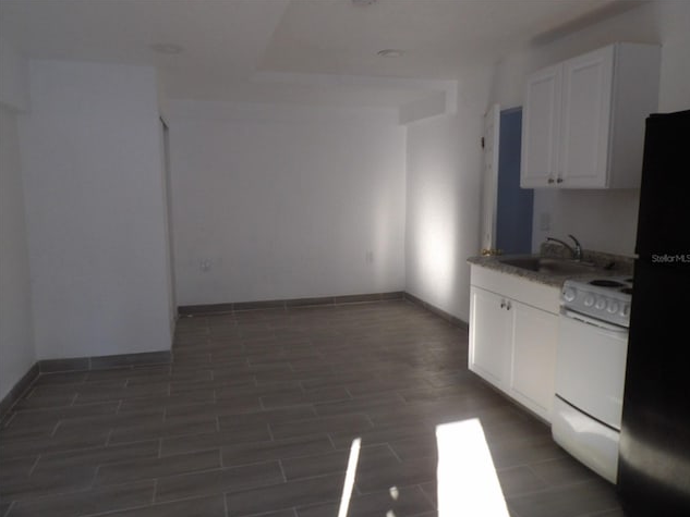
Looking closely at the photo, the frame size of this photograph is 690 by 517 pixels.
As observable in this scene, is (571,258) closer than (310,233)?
Yes

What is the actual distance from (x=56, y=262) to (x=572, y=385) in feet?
12.2

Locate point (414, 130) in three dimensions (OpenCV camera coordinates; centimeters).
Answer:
(84, -156, 605)

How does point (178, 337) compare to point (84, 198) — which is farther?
point (178, 337)

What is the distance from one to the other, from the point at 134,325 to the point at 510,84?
12.0ft

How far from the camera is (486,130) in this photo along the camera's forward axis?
423 cm

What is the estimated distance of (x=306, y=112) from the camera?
590cm

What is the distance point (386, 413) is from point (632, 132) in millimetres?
2195

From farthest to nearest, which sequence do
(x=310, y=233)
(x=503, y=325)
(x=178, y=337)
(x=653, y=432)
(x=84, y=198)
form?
(x=310, y=233), (x=178, y=337), (x=84, y=198), (x=503, y=325), (x=653, y=432)

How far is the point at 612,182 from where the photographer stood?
2771mm

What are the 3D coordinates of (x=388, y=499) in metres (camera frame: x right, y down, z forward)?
(0.20, 1.12, 2.33)

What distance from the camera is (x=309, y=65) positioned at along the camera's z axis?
169 inches

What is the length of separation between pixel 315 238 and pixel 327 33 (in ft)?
9.86

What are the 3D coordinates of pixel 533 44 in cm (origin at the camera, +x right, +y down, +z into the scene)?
(141, -160, 373)

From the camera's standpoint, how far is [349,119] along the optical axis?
6057mm

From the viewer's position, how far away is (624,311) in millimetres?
2259

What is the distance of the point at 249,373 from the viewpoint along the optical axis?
393 cm

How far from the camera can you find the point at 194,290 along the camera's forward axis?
18.9 ft

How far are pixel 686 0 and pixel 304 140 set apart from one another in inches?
158

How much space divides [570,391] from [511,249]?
5.97ft

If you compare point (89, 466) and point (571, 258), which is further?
point (571, 258)

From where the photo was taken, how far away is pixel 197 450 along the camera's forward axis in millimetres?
2774

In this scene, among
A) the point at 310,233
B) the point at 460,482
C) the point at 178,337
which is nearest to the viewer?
the point at 460,482
